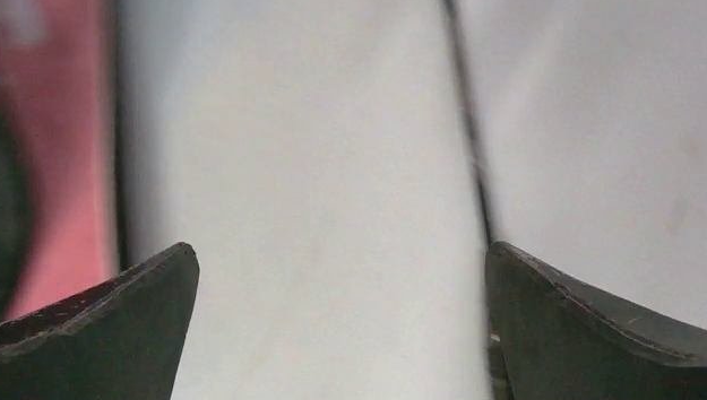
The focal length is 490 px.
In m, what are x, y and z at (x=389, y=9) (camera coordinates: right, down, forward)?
(0.026, -0.136, 0.346)

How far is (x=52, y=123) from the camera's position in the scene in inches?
12.04

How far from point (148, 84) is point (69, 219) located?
0.367 feet

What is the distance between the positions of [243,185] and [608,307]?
26.3cm

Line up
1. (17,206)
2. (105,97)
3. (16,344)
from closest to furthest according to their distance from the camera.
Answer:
(16,344) → (17,206) → (105,97)

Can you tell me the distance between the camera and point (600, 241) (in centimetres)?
30.4

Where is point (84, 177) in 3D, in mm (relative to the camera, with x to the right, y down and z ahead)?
(-167, -14, 297)

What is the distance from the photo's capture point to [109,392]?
0.303 ft

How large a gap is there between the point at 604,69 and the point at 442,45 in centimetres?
10.9

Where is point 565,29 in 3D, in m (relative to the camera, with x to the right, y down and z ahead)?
(0.145, -0.117, 0.335)

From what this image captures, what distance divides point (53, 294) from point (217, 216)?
0.345ft

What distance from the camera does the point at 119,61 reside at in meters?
0.349

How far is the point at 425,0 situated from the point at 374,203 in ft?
0.500

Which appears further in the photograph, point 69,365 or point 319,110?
point 319,110

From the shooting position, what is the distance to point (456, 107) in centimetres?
32.7

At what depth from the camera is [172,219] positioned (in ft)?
1.053

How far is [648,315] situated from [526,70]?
272mm

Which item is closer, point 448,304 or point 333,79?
point 448,304

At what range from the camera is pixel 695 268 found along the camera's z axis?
0.974ft

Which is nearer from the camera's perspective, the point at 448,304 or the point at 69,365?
the point at 69,365

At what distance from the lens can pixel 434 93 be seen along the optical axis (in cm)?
33.0

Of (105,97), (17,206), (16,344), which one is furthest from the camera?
(105,97)

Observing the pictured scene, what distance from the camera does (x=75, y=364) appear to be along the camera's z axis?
8.1 cm
